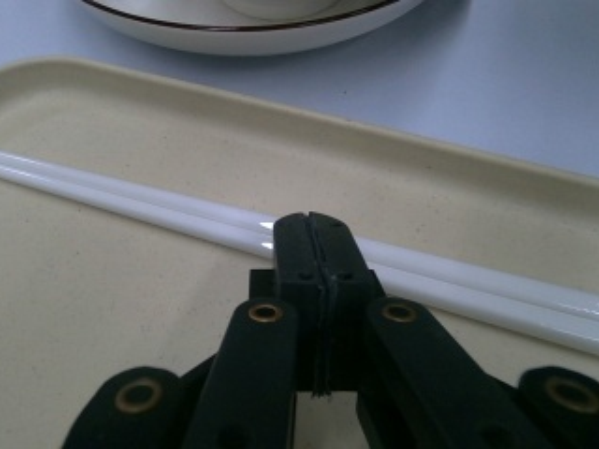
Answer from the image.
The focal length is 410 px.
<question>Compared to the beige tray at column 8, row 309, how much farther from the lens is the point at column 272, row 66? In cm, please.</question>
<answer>4.5</answer>
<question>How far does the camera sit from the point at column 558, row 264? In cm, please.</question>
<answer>11.4</answer>
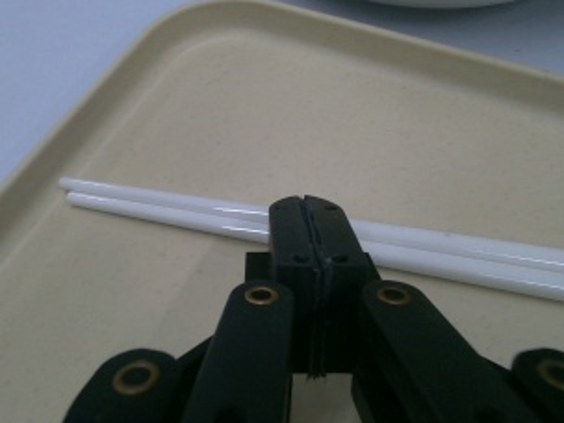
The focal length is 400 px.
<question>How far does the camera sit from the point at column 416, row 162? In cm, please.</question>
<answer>12.4</answer>
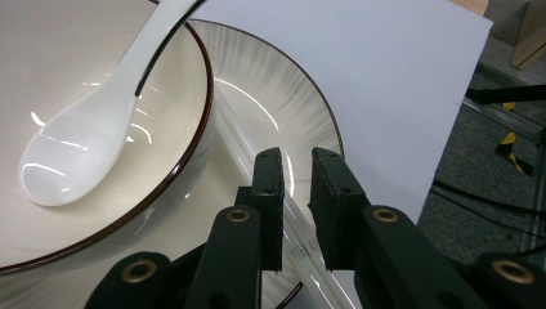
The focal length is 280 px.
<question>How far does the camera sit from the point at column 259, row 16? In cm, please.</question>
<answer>22.2</answer>
